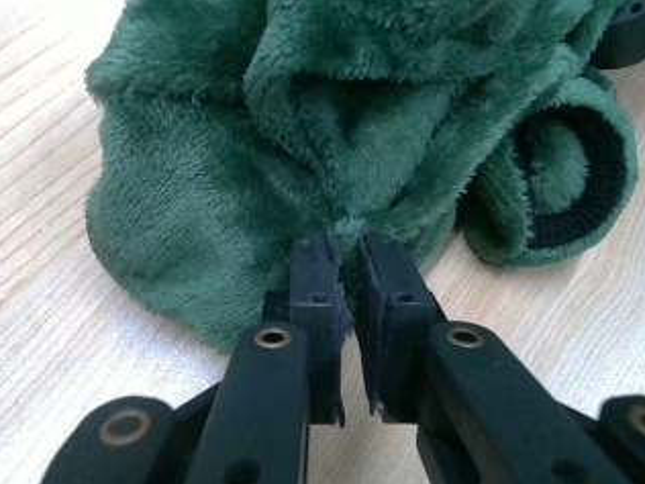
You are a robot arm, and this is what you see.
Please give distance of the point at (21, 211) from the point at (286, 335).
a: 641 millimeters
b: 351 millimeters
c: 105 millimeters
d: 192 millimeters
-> c
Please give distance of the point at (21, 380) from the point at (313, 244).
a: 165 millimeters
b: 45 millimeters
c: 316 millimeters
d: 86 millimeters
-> d
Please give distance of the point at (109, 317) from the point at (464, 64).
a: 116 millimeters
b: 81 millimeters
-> a
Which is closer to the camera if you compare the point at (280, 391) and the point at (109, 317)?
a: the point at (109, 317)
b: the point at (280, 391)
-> b
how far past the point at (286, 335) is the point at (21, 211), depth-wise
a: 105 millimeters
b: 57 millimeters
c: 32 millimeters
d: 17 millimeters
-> b
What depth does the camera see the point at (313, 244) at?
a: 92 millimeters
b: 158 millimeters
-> a
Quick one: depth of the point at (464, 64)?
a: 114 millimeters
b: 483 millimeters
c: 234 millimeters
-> a
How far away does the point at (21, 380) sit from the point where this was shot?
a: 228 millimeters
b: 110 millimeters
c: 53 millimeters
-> b
